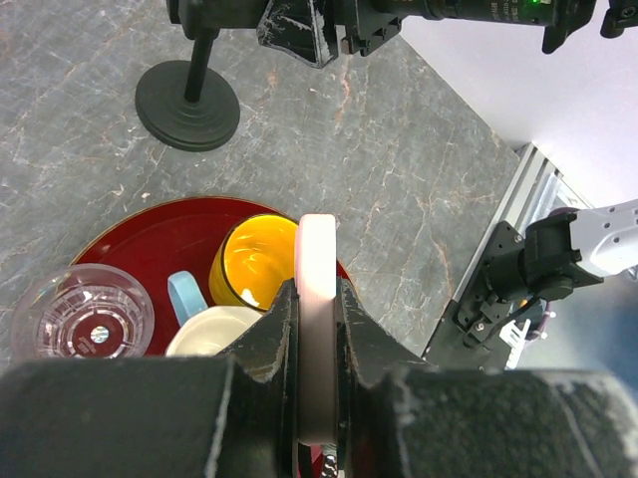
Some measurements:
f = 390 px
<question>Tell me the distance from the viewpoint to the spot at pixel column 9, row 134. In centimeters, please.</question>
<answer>Approx. 35.9 cm</answer>
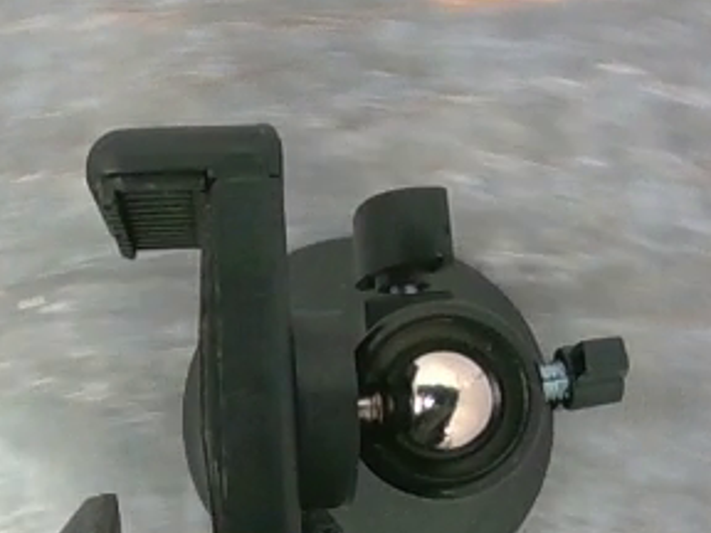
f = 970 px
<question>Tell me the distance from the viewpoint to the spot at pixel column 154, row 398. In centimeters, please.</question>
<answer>Approx. 30.2 cm</answer>
